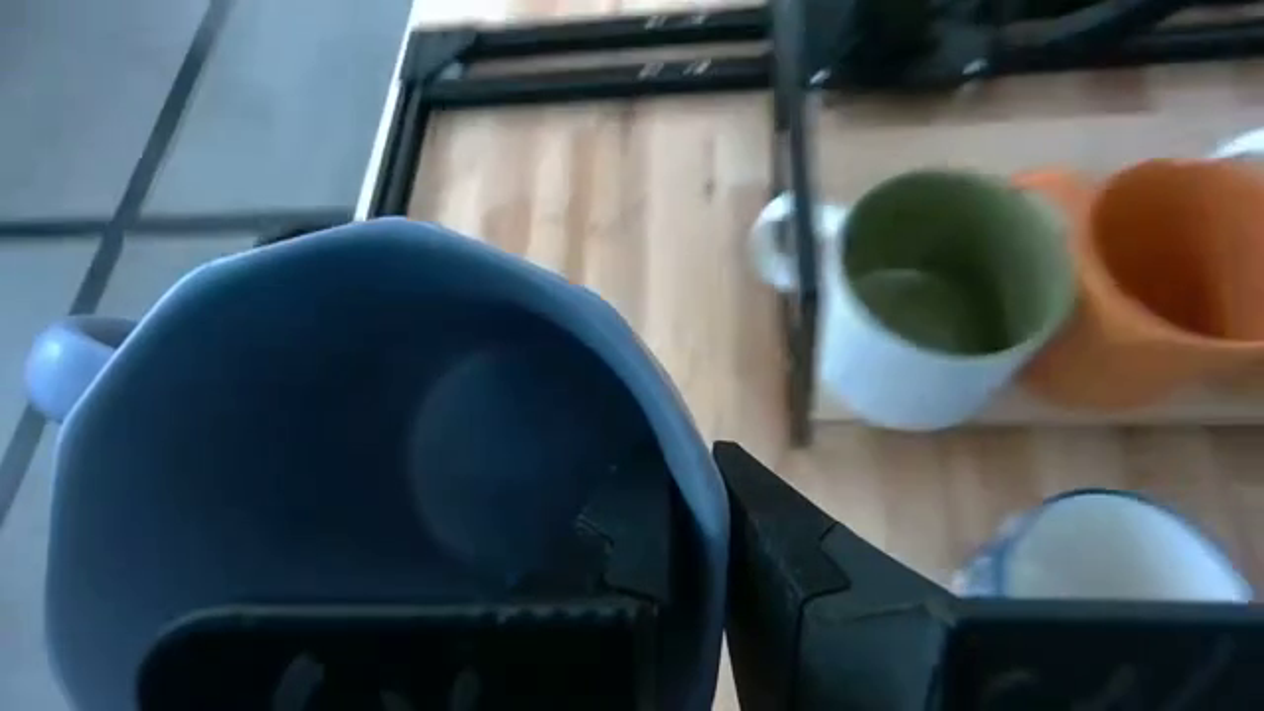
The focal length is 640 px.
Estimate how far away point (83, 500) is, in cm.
8.1
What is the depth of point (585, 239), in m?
0.459
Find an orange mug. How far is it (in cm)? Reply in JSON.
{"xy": [1148, 263], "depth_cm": 28.7}
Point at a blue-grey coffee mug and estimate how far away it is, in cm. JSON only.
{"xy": [352, 421], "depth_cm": 12.0}
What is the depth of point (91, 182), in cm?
191.0
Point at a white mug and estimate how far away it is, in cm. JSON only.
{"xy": [905, 366], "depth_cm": 27.0}
